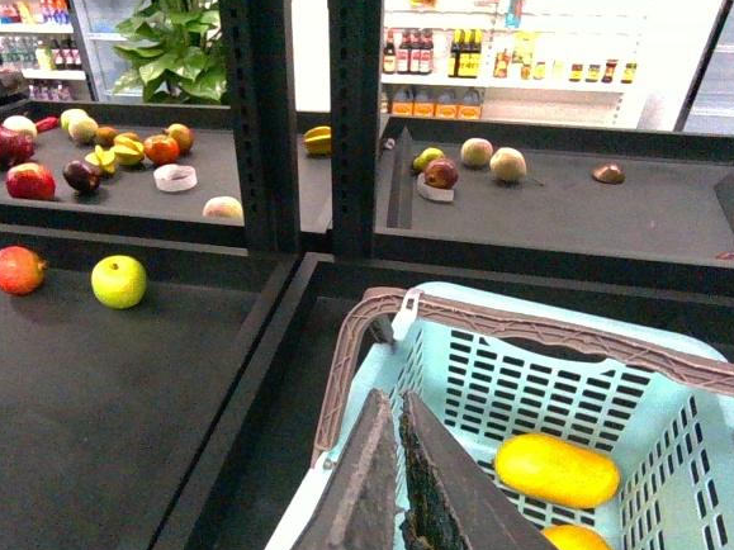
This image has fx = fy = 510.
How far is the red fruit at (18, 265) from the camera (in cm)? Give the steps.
Real span ≈ 8.1 cm
Endpoints: (5, 293), (27, 249)
Span in the image = sqrt((27 - 5)^2 + (293 - 249)^2) = 49 px
Depth = focal length * real span / span in the image = 510 * 8.1 / 49 = 84.3 cm
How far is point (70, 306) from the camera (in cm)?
82.4
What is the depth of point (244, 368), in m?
0.62
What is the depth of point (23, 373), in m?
0.69
